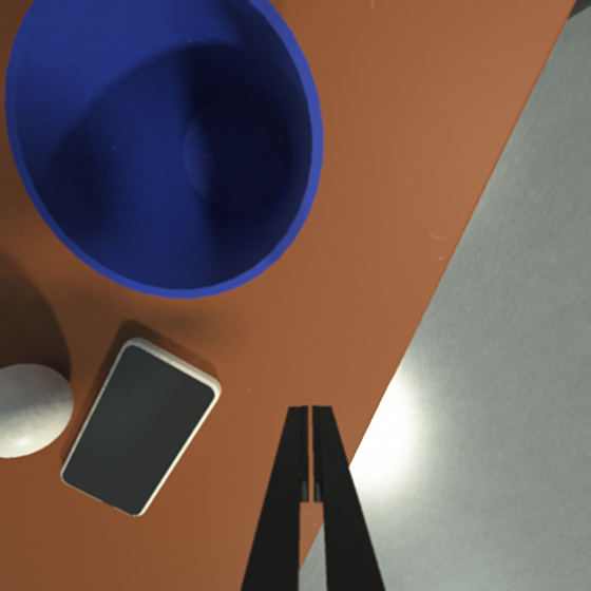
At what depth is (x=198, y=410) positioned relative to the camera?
0.24 meters

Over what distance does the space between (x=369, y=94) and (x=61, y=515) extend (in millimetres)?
377

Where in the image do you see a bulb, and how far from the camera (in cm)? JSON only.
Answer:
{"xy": [32, 407], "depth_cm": 20.5}

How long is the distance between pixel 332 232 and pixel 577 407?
111.4cm

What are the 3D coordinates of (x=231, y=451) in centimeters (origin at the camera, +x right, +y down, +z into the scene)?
(-4.6, 11.1, 25.6)

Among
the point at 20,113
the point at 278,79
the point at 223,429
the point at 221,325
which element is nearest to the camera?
the point at 20,113

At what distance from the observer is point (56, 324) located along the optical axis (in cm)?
23.3

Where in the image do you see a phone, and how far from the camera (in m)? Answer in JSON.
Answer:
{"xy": [138, 426], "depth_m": 0.245}

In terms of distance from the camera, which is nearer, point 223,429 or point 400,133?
point 400,133

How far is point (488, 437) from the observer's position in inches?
40.02

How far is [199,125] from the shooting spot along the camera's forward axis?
182 mm

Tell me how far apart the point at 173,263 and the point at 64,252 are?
127 millimetres

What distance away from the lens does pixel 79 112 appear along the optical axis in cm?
12.0

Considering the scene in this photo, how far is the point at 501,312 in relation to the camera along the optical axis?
89.2 centimetres

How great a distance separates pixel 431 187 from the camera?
18.8 centimetres

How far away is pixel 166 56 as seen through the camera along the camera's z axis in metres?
0.13

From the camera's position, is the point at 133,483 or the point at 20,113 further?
the point at 133,483

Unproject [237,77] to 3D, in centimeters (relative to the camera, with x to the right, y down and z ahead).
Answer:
(-2.5, -9.3, 15.3)

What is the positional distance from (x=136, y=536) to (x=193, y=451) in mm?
108

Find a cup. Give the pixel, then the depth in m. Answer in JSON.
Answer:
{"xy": [166, 137], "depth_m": 0.170}
